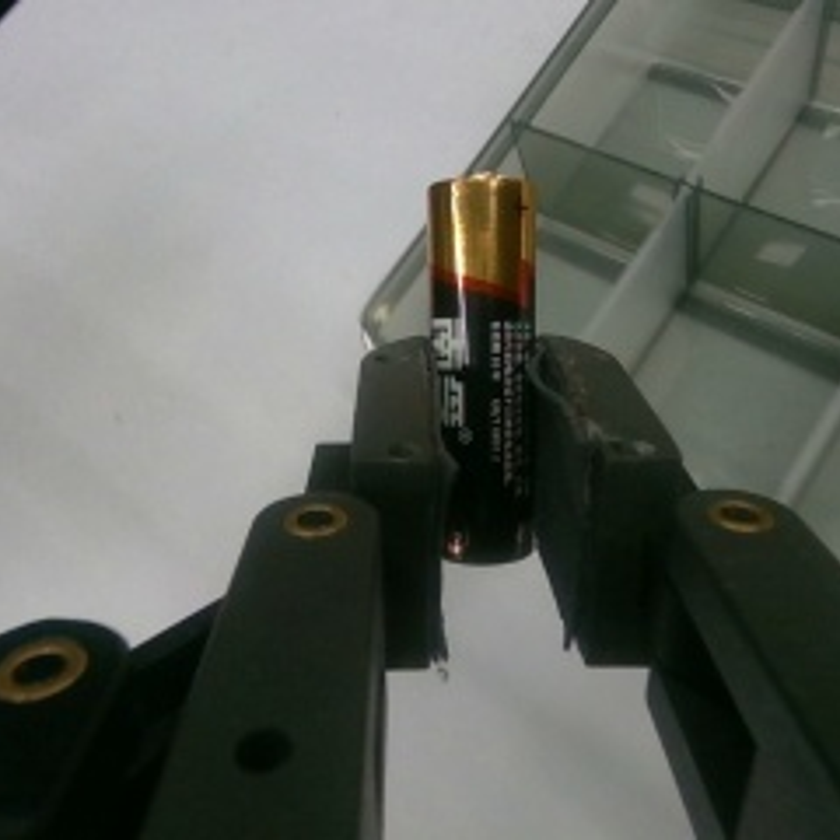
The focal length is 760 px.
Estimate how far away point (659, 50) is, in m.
0.234
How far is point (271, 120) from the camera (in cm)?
27.6
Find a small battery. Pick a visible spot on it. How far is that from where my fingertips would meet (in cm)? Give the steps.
Where the fingertips would meet: at (486, 463), depth: about 11.2 cm
Small battery: at (481, 204), depth: about 8.8 cm
Ahead = object depth - fingertip depth = 8.8 - 11.2 = -2.4 cm
Right of the fingertips: about -0.2 cm
Down from the fingertips: about -3.1 cm
Straight-line distance = sqrt(ahead^2 + right^2 + down^2) = sqrt((-2.4)^2 + (-0.2)^2 + (-3.1)^2) = 3.9 cm
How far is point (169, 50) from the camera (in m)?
0.310
